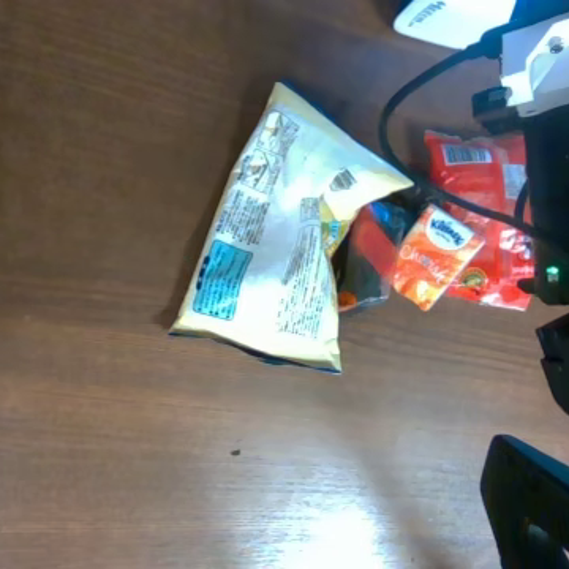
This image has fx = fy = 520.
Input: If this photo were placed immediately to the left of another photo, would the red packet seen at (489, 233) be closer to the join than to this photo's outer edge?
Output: yes
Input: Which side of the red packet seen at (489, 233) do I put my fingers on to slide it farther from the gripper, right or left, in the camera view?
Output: left
